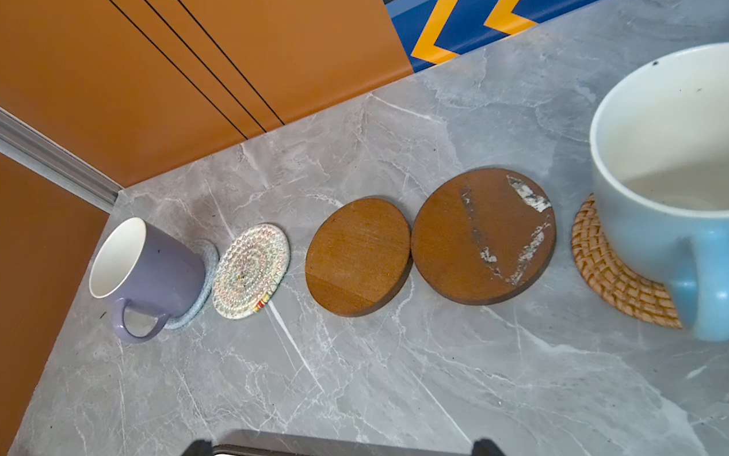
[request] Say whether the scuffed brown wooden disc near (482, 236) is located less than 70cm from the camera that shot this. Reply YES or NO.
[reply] YES
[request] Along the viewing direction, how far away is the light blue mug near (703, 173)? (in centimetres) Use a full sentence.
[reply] In camera coordinates, the light blue mug near (703, 173) has a depth of 22.9cm.
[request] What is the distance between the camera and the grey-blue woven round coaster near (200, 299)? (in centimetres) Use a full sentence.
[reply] The grey-blue woven round coaster near (200, 299) lies at roughly 43.6cm from the camera.
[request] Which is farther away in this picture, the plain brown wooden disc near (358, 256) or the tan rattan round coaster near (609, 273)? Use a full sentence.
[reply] Given the plain brown wooden disc near (358, 256) and the tan rattan round coaster near (609, 273), the farther one from the lens is the plain brown wooden disc.
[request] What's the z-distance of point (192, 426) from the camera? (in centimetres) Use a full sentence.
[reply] From where the picture was taken, point (192, 426) is about 36.6cm away.
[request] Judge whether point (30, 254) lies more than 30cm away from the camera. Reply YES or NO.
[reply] YES
